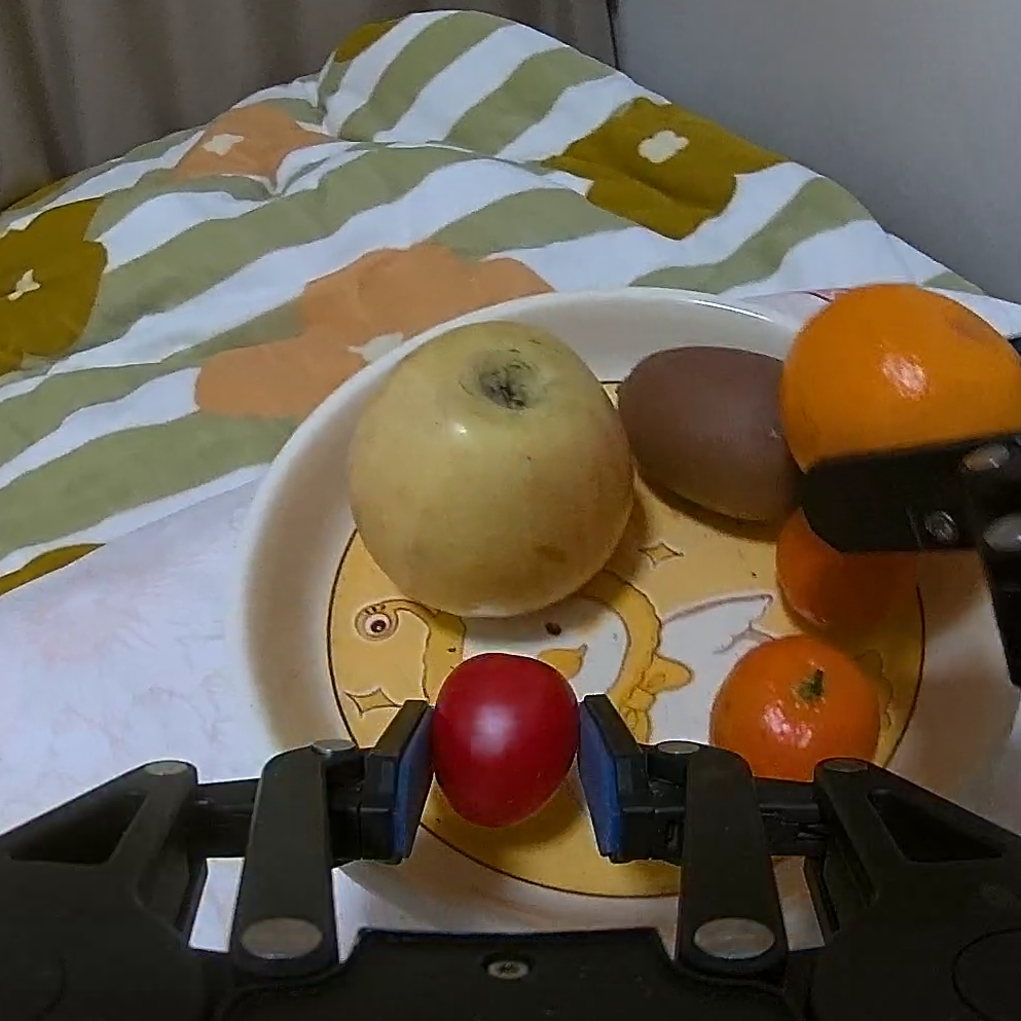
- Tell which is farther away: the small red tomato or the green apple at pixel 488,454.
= green apple
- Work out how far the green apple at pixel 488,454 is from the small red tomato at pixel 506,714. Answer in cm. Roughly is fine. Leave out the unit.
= 6
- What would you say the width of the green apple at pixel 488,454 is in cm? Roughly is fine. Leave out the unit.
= 7
